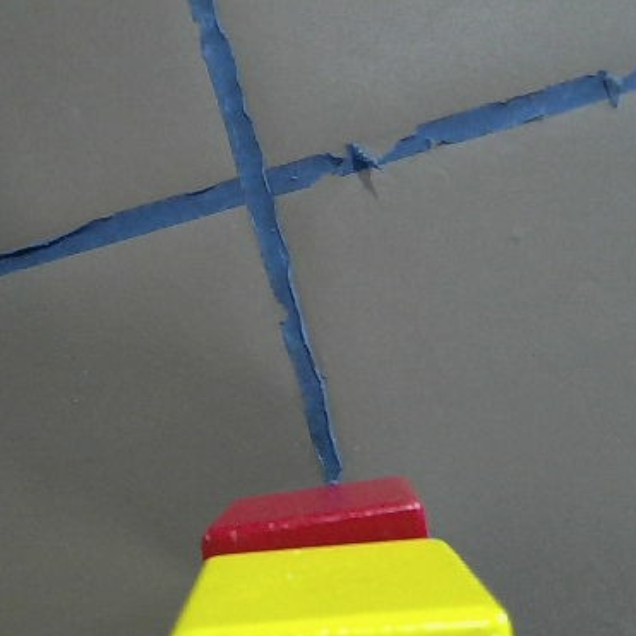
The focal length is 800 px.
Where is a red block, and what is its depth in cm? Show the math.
Pixel: (369, 510)
Edge pixels: (212, 526), (422, 505)
Span in the image = √((422 − 212)² + (526 − 505)²) = 211 px
True span ≈ 4.6 cm
Distance = focal length × true span / span in the image = 800 × 4.6 / 211 = 17.4 cm
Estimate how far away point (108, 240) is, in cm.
28.1
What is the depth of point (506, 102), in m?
0.274
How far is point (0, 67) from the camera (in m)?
0.286
